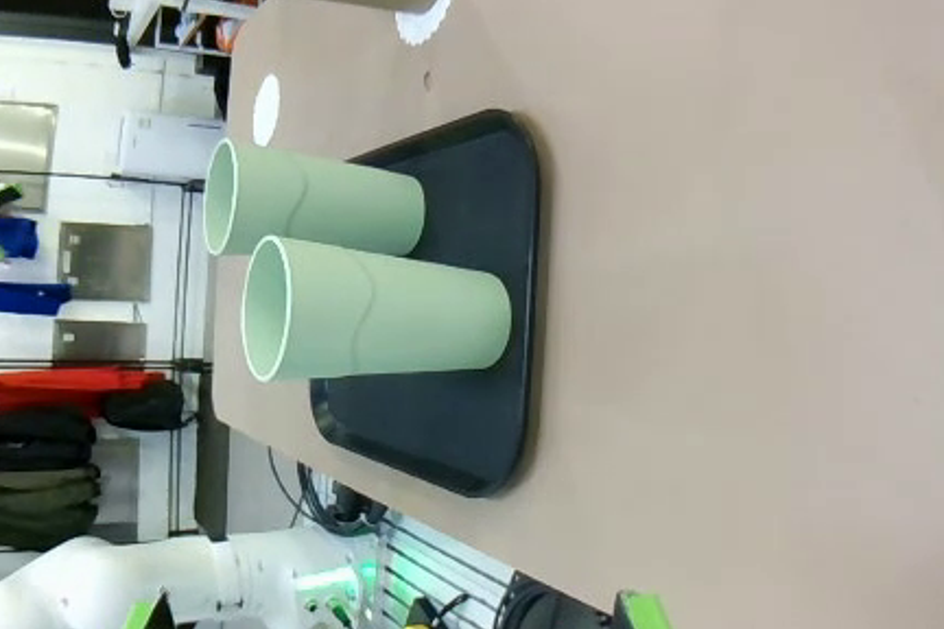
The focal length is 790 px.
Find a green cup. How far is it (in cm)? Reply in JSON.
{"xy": [331, 311], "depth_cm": 44.2}
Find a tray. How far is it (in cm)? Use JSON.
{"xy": [451, 429], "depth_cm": 57.4}
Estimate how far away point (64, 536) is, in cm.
394.5
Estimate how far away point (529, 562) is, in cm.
49.3
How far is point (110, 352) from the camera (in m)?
4.164
